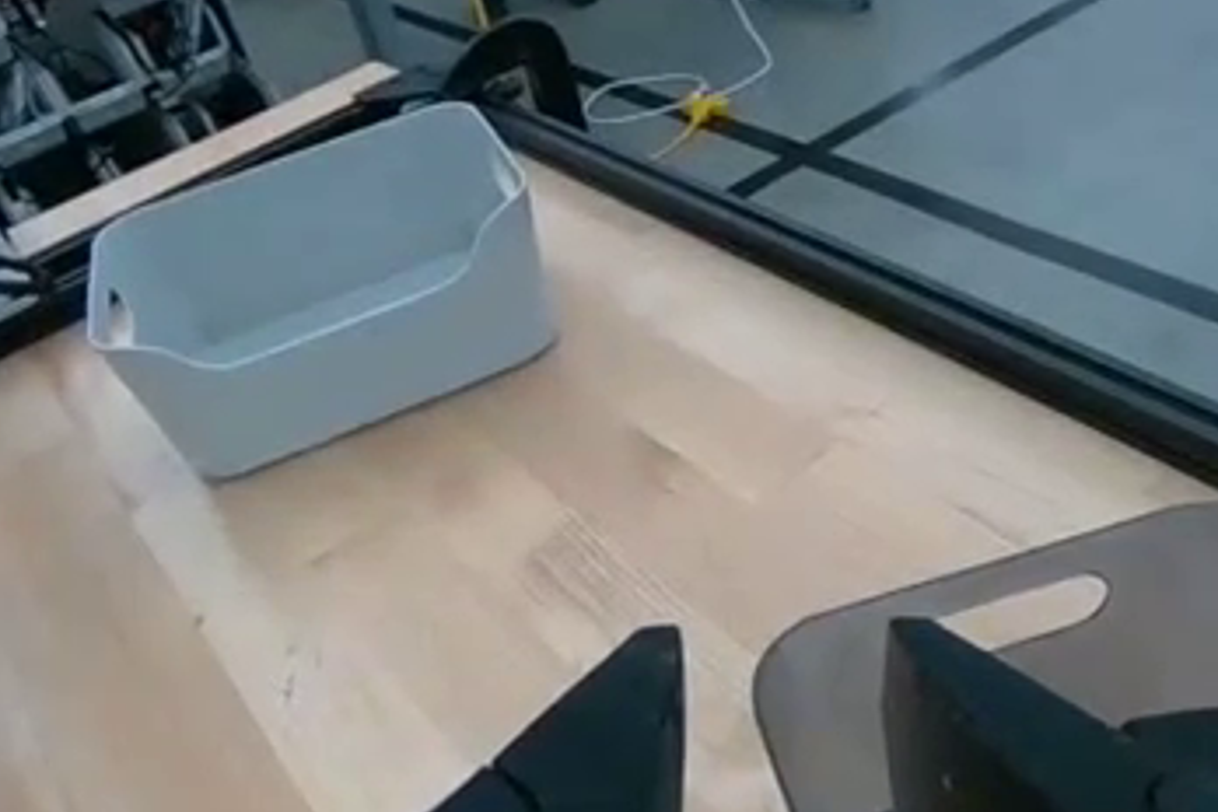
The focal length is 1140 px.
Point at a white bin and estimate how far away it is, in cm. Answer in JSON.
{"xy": [320, 292], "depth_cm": 60.2}
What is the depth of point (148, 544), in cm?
48.8
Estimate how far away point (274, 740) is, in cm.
39.1
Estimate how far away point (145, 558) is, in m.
0.480
